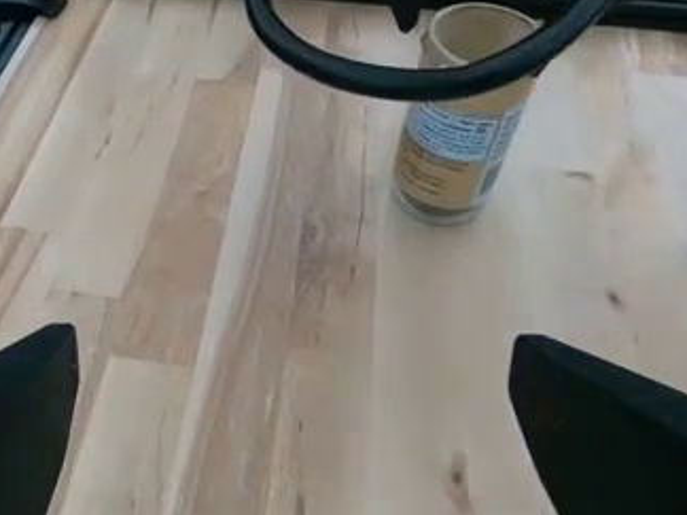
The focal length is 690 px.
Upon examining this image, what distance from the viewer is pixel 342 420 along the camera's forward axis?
0.33 meters

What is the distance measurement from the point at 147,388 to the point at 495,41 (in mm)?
250

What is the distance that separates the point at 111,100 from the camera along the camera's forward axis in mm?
456

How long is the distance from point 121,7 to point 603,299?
16.03 inches

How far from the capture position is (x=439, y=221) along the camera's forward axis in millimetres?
415

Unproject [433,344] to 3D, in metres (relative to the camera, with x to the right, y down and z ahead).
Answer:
(0.044, 0.045, 0.366)

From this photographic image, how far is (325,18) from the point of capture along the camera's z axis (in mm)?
544

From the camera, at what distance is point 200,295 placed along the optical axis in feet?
1.20

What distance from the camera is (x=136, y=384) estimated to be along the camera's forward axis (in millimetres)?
328

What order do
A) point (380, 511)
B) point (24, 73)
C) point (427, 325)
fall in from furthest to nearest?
point (24, 73)
point (427, 325)
point (380, 511)

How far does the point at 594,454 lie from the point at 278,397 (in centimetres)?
25.5

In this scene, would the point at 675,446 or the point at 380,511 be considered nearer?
the point at 675,446

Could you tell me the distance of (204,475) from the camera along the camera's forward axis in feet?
1.00

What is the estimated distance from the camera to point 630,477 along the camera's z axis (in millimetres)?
87

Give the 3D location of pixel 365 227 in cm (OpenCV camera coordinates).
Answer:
(1.1, -1.7, 41.1)

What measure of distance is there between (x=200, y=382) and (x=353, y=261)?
0.370 feet

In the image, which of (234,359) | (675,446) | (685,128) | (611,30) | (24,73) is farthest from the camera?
(611,30)

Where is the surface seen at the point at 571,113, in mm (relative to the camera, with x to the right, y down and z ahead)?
(153, -99, 499)

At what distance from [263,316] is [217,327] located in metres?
0.03

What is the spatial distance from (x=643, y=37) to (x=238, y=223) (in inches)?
14.54

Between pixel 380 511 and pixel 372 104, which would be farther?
pixel 372 104

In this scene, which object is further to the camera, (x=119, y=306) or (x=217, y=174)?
(x=217, y=174)

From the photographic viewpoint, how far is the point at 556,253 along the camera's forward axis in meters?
0.42
